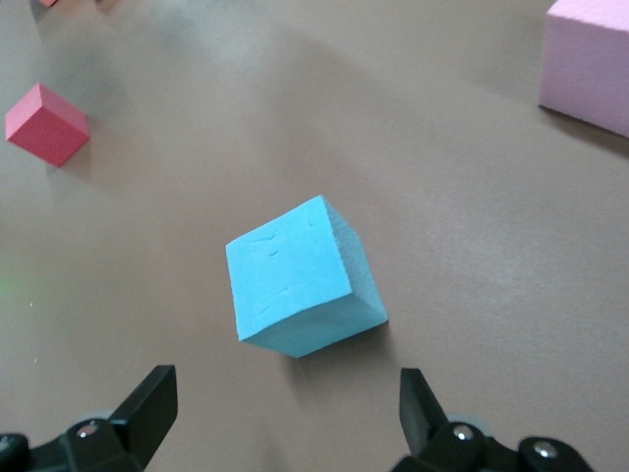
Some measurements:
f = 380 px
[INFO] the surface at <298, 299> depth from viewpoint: 7.0 inches
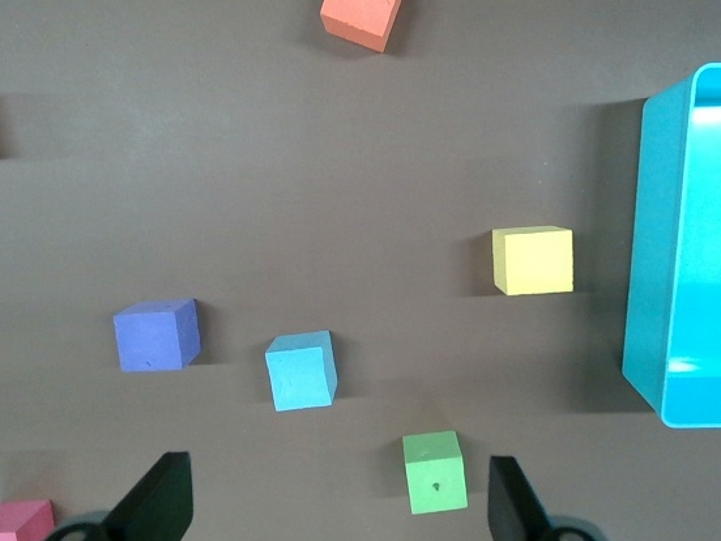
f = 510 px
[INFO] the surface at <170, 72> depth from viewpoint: 20.5 inches
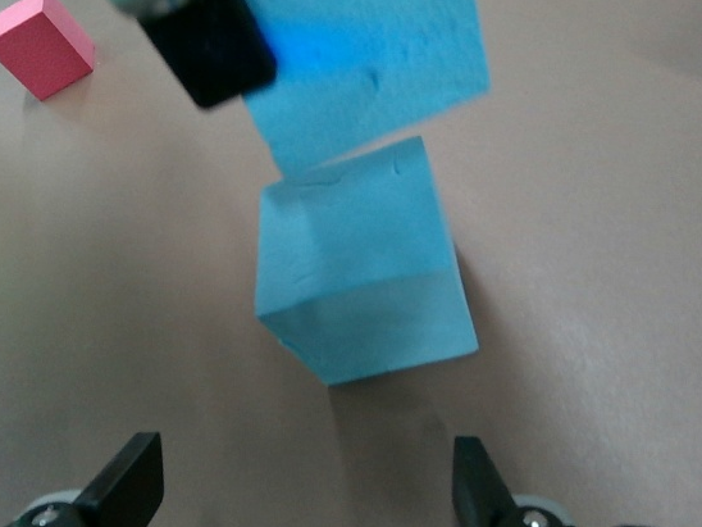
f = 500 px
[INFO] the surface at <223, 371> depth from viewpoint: 8.5 inches
